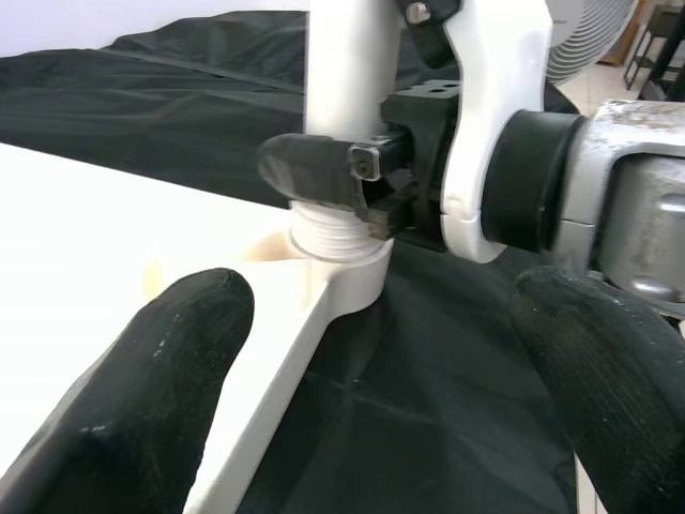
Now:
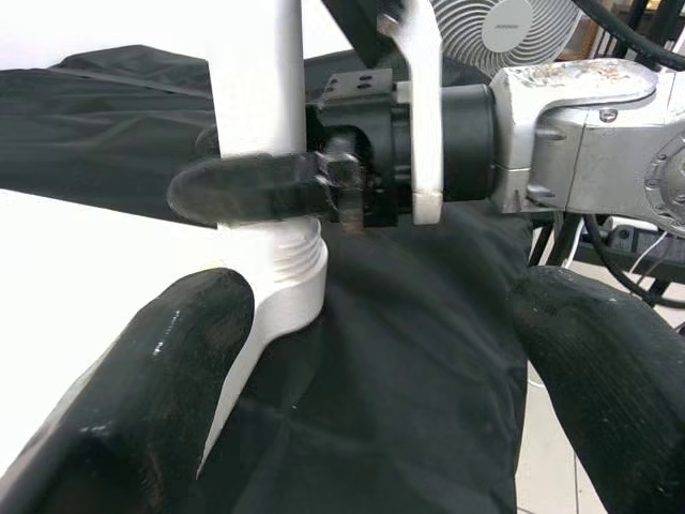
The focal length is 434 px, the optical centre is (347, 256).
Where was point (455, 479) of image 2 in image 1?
[517, 459]
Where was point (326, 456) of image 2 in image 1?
[391, 429]
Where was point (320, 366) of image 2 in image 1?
[380, 345]
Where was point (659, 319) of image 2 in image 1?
on the gripper
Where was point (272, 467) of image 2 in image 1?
[339, 436]
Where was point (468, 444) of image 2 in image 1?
[528, 427]
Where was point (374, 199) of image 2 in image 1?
moved
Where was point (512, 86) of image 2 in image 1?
moved
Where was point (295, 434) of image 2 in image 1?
[360, 406]
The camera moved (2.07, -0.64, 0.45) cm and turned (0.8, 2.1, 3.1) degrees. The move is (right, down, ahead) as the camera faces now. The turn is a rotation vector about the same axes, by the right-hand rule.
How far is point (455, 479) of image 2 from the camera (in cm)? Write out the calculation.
Match in image 1: (517, 459)
Lens distortion: small
Without the rotation = (517, 459) rotated by (-0.8, -2.1, -3.1) degrees = (511, 455)
Parallax in x = 511 - 455 = 56 px
Pixels from centre = 511 - 347 = 164 px
Depth = (focal length * move right - pixels from centre * move ahead) / parallax = (434 * 2.07 - 164 * 0.45) / 56 = (898.38 - 73.8) / 56 = 824.58 / 56 = 14.7 cm
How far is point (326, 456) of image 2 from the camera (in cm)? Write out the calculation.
Match in image 1: (391, 429)
Lens distortion: small
Without the rotation = (391, 429) rotated by (-0.8, -2.1, -3.1) degrees = (385, 433)
Parallax in x = 385 - 326 = 59 px
Pixels from centre = 385 - 347 = 38 px
Depth = (focal length * move right - pixels from centre * move ahead) / parallax = (434 * 2.07 - 38 * 0.45) / 59 = (898.38 - 17.1) / 59 = 881.28 / 59 = 14.9 cm
